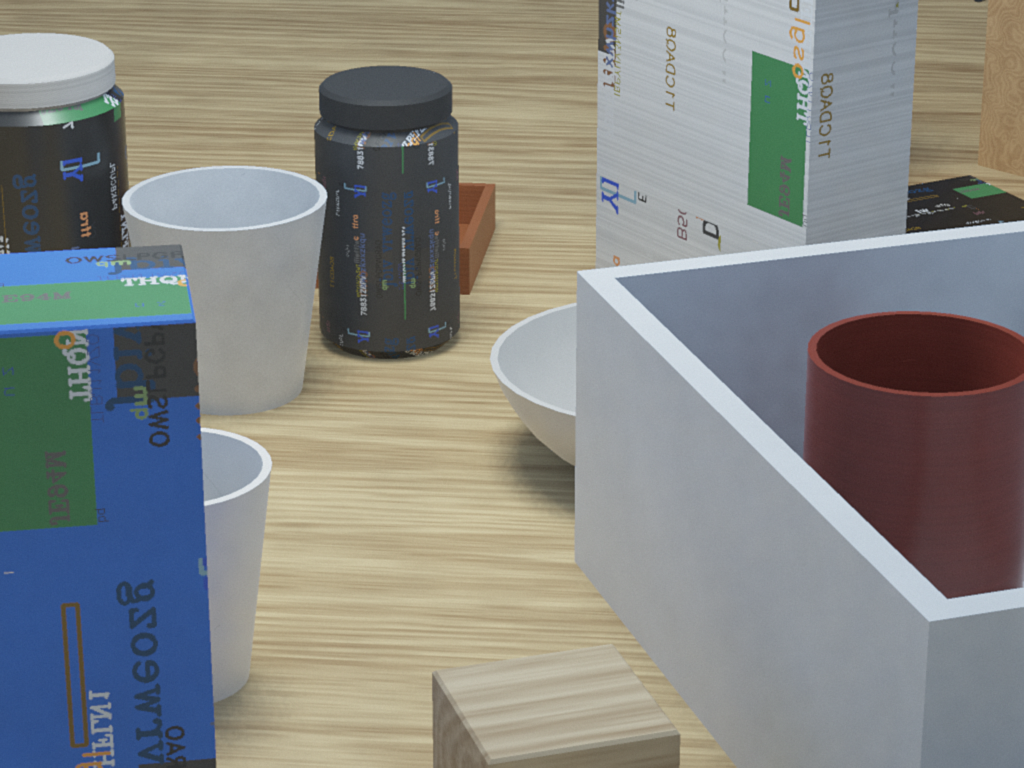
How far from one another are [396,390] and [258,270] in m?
0.096

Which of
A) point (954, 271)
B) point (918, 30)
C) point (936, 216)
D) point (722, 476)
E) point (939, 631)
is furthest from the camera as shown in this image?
point (918, 30)

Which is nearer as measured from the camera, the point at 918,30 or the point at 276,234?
the point at 276,234

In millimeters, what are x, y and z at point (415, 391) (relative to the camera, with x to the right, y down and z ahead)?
(-43, 3, 1260)

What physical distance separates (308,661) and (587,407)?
0.142m

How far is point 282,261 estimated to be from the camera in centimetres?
120.7

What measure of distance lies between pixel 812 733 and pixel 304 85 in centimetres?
89.9

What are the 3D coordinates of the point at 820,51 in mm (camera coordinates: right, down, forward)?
(133, -144, 1220)

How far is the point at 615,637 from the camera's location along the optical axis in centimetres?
104.1

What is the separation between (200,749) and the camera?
860mm

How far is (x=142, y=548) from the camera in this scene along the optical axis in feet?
2.729

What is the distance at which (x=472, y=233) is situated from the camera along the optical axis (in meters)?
1.384

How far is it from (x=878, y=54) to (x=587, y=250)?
24.1 centimetres

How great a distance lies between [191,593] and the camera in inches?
33.06

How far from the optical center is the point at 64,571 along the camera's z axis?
0.830m

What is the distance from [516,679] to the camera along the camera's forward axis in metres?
0.884
